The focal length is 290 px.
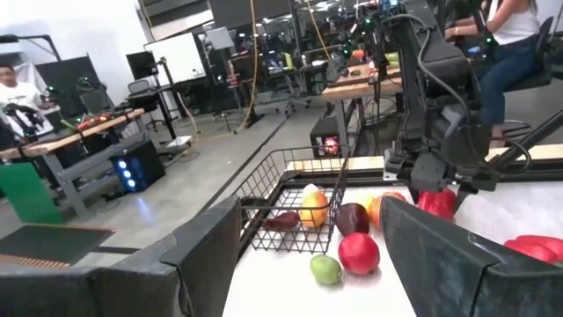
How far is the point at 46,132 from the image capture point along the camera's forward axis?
2822 mm

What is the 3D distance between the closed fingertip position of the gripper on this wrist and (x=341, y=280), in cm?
42.9

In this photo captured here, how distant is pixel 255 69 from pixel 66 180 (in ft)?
8.204

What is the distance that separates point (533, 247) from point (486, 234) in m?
0.115

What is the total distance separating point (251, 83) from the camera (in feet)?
13.663

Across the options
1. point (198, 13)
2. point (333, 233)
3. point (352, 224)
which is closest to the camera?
point (352, 224)

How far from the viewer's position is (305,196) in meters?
0.650

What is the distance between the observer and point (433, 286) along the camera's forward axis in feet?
0.246

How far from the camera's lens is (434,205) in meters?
0.505

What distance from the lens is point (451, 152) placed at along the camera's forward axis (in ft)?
1.305

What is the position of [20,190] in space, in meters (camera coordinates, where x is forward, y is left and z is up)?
(2.774, 2.596, -0.287)

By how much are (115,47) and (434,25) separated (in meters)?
5.453

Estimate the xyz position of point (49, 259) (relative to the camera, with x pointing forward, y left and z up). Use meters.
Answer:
(2.262, 1.885, -0.785)

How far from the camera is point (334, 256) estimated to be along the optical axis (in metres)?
0.537

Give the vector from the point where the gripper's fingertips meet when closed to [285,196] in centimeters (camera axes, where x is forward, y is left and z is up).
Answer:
(66.9, 0.7, -7.7)

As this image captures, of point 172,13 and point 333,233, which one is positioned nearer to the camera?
point 333,233

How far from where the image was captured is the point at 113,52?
4653 mm

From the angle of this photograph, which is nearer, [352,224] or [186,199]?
[352,224]

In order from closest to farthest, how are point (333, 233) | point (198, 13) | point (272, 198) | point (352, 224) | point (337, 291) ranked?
1. point (337, 291)
2. point (352, 224)
3. point (333, 233)
4. point (272, 198)
5. point (198, 13)

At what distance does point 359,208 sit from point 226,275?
0.503 m

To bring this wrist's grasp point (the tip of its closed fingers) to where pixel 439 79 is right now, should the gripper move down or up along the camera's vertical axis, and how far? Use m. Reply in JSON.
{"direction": "up", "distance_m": 0.141}

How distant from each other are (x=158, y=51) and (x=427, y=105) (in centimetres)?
483.1

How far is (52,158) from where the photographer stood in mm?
2568

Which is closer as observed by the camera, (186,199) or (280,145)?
(186,199)

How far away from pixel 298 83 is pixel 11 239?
3962 millimetres

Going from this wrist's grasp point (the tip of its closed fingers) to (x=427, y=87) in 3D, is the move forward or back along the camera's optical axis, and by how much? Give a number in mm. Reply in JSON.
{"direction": "forward", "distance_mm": 329}

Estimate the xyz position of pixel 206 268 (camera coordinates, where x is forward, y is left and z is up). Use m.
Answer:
(0.071, 0.020, -0.027)
